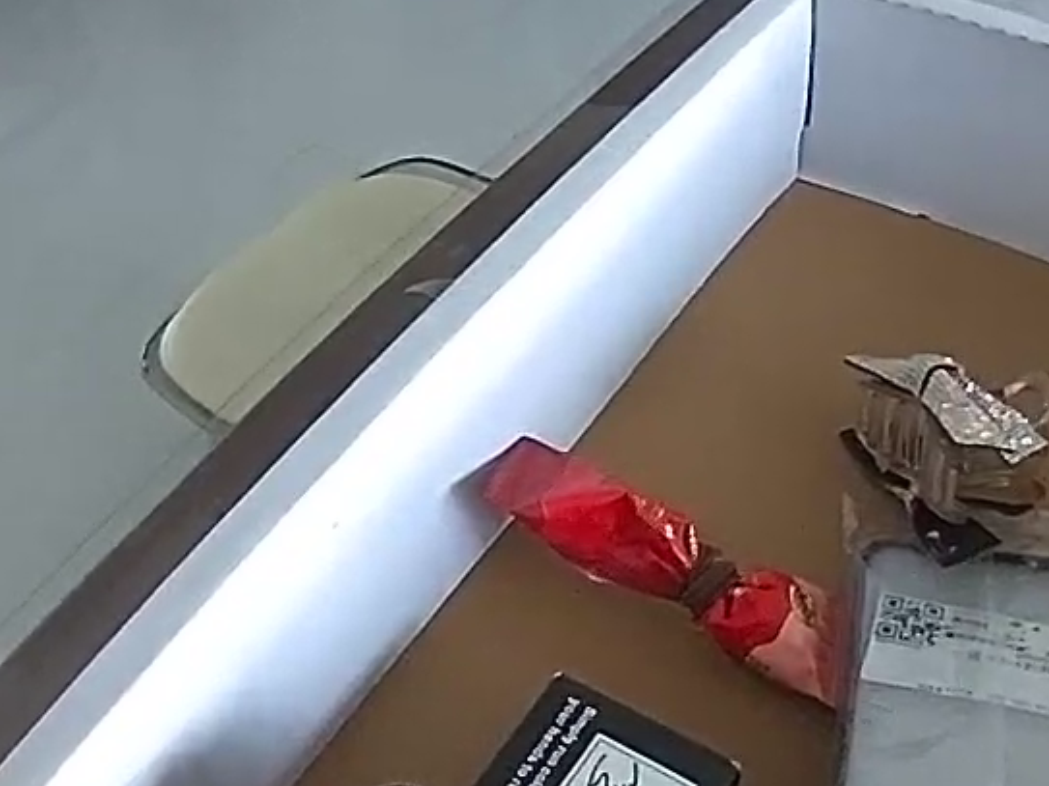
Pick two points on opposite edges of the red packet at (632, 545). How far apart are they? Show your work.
Actual span: about 12.3 cm
Edge pixels: (490, 467), (832, 655)
Span in the image = sqrt((832 - 490)^2 + (655 - 467)^2) = 390 px
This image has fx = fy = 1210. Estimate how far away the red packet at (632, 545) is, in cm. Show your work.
Depth = focal length * actual span / span in the image = 1210 * 12.3 / 390 = 38.2 cm
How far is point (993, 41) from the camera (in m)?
0.44
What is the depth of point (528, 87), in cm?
165.0
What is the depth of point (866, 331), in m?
0.47
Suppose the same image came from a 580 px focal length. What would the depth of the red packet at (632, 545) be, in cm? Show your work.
Depth = focal length * actual span / span in the image = 580 * 12.3 / 390 = 18.3 cm
